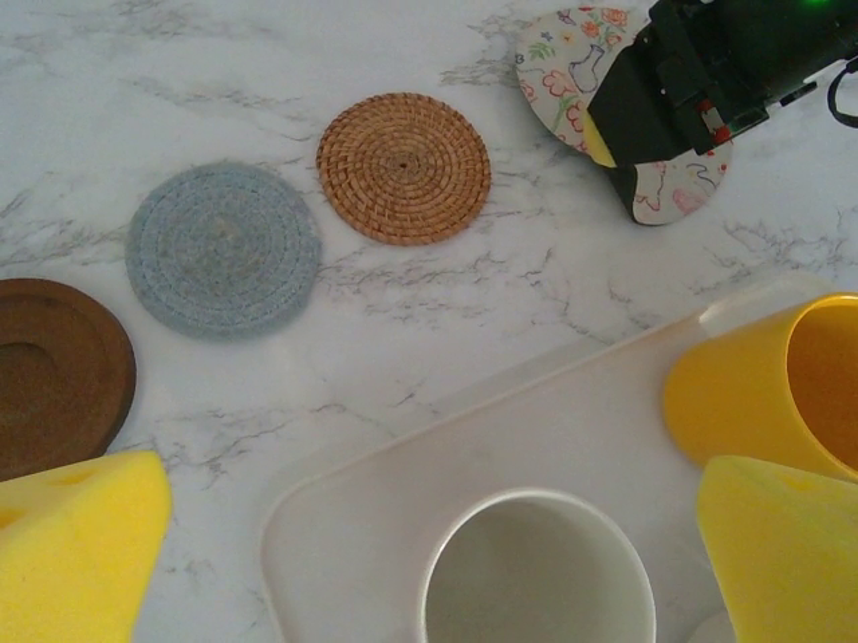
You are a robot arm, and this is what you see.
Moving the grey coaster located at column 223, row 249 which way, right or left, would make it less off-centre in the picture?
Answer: right
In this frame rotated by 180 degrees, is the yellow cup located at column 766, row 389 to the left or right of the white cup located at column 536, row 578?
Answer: left
